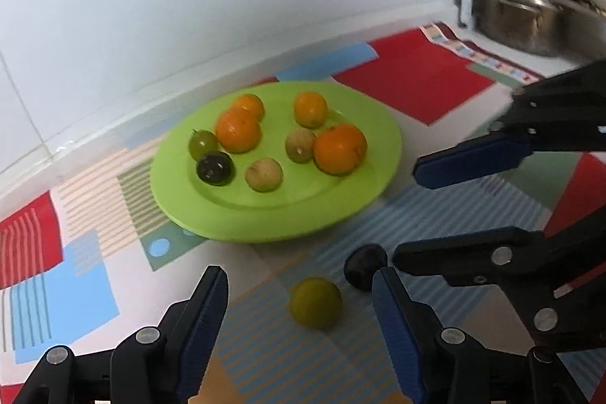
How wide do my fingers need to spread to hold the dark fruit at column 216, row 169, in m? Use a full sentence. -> In reality, the dark fruit at column 216, row 169 is 0.031 meters wide.
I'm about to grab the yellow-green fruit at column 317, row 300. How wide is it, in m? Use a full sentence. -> The real-world width of the yellow-green fruit at column 317, row 300 is close to 0.028 meters.
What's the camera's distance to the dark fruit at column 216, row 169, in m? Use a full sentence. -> The dark fruit at column 216, row 169 appears at a camera distance of 0.248 meters.
